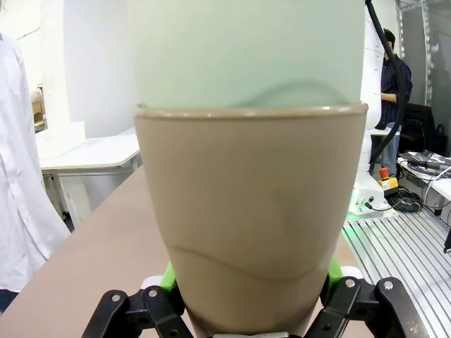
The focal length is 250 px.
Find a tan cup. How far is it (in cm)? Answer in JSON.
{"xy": [251, 184], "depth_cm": 6.3}
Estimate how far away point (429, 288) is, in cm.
45.1
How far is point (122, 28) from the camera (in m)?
2.300
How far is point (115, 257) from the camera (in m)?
0.446
